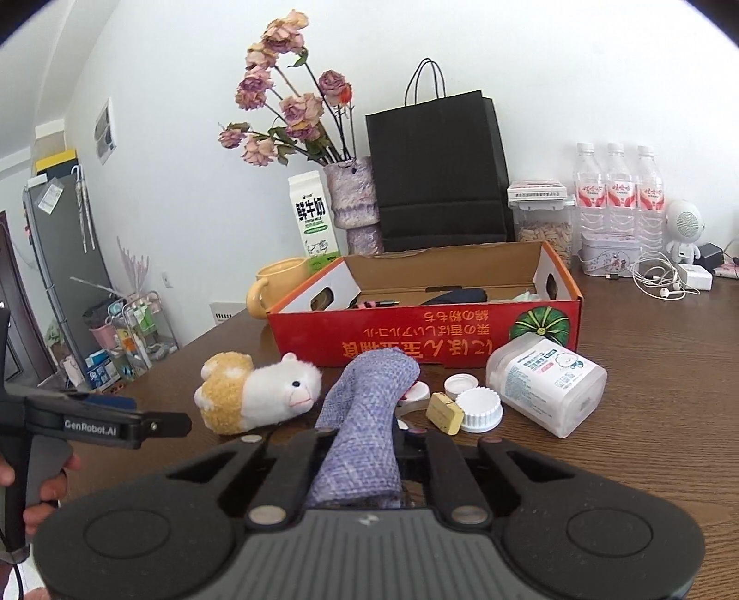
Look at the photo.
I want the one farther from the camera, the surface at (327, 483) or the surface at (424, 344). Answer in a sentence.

Given the surface at (327, 483) and the surface at (424, 344), the farther one from the lens is the surface at (424, 344).

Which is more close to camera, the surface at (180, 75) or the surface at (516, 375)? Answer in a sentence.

In this photo, of the surface at (180, 75) and the surface at (516, 375), the one closer to the camera is the surface at (516, 375).

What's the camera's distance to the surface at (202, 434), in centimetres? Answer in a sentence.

The range from the camera to the surface at (202, 434) is 31.3 cm.

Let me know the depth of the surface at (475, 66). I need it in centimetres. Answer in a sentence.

The camera sees the surface at (475, 66) at a depth of 50.9 cm.

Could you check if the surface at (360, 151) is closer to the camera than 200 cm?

yes

